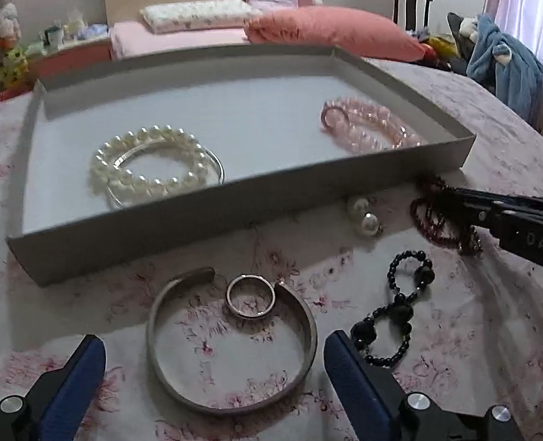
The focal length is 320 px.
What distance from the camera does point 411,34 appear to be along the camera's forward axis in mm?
2042

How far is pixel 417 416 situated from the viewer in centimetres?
6.5

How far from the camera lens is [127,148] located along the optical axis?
0.19 m

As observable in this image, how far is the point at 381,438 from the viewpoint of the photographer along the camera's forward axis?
0.214ft

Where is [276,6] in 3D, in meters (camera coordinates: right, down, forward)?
(0.099, -1.429, 1.813)

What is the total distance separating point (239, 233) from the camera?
161 millimetres

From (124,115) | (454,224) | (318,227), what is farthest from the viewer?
(124,115)

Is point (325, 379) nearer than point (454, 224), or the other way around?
point (325, 379)

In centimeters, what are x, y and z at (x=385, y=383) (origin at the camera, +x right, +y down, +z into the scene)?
(3.5, 4.5, 8.1)

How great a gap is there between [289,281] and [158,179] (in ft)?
0.32

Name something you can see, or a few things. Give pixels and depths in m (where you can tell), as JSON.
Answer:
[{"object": "small ring", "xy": [250, 297]}, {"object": "silver cuff bangle", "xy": [232, 346]}, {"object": "grey tray", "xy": [164, 236], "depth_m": 0.139}]

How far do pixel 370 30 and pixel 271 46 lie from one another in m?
1.15

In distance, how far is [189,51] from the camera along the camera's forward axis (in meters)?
0.28

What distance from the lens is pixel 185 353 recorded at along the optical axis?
0.11 m

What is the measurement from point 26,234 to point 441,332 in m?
0.19

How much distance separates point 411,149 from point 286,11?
4.353 feet

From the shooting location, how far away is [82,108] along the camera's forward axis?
9.36 inches

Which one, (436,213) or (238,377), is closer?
(238,377)
